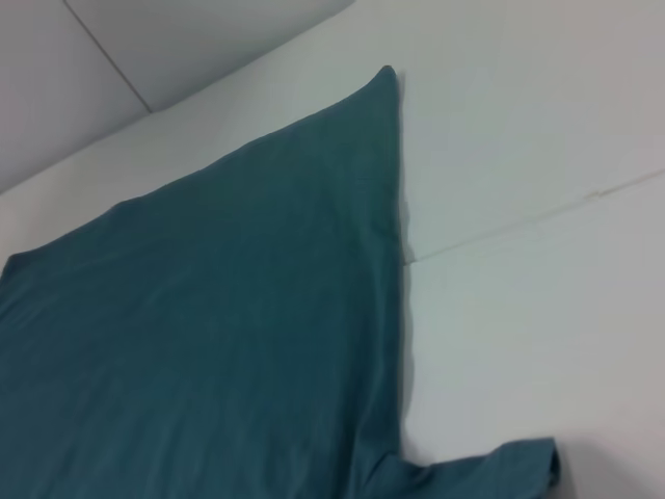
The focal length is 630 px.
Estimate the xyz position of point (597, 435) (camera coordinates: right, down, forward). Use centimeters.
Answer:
(10.6, 7.5, 25.9)

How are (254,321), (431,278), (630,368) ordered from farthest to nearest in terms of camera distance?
(254,321), (431,278), (630,368)

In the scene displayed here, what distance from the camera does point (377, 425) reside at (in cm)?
31.6

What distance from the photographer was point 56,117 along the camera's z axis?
41.24 inches

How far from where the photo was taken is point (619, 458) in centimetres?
24.7

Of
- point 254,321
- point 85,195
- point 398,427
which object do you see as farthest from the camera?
point 85,195

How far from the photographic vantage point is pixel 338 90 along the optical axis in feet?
2.223

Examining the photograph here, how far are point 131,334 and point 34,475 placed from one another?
12.4 centimetres

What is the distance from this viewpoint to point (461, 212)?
410 millimetres

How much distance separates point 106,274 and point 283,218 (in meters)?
0.216

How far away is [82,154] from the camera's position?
3.470 ft

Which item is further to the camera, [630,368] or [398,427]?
[398,427]

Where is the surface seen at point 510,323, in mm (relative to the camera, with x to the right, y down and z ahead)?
(88, 37, 324)

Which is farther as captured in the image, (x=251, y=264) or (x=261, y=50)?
(x=261, y=50)

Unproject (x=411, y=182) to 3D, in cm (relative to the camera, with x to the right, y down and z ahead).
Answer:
(5.5, -5.2, 46.7)

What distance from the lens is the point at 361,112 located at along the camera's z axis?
59.4 cm

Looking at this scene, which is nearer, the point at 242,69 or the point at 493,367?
the point at 493,367

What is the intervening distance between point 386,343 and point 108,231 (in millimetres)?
469

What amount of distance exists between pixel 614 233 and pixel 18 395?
0.478 m

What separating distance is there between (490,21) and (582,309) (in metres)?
0.385

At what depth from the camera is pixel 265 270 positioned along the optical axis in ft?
1.569

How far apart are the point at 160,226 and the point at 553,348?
45.7 cm

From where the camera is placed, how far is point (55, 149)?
108.9 centimetres
